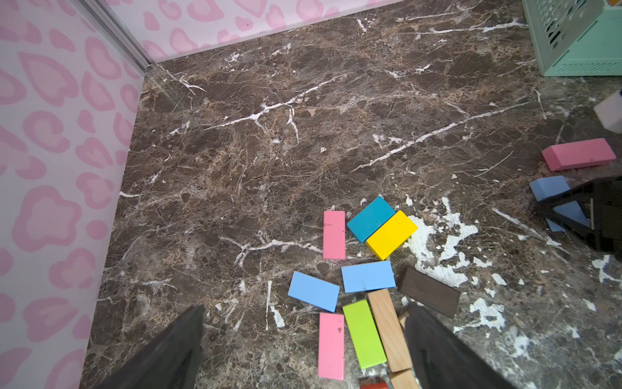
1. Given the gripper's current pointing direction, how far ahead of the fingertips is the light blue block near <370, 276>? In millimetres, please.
131 mm
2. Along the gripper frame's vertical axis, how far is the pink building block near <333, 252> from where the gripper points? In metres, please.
Down: 0.102 m
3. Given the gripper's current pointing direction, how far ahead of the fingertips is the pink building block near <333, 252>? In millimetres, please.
157 mm
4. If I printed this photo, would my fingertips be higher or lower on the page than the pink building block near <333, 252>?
Lower
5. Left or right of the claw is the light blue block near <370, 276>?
Right
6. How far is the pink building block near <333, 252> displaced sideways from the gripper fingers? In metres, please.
Right: 0.038 m
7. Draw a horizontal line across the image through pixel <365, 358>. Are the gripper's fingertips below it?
No
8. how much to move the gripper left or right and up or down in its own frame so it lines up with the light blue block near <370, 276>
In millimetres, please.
Right: 80 mm, down: 115 mm
